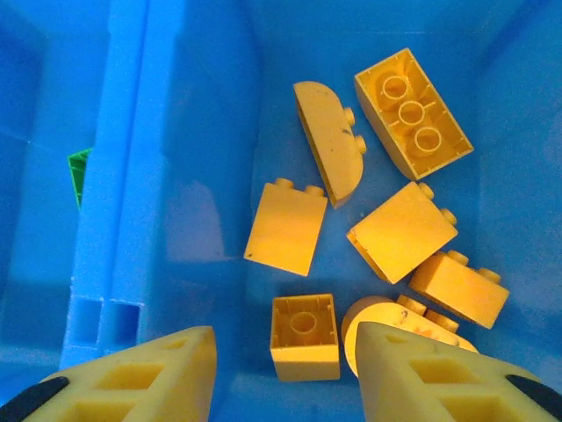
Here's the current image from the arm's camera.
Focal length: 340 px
the square yellow brick at pixel x=304, y=336 distance to camera: 16 cm.
pixel x=303, y=163 range from camera: 20 cm.
range to pixel x=508, y=164: 16 cm.
pixel x=39, y=339 observed depth: 21 cm.
distance camera to pixel x=542, y=115: 14 cm.
camera depth of pixel x=43, y=41: 22 cm.
pixel x=234, y=80 z distance from camera: 15 cm.
measured depth of pixel x=95, y=150: 9 cm.
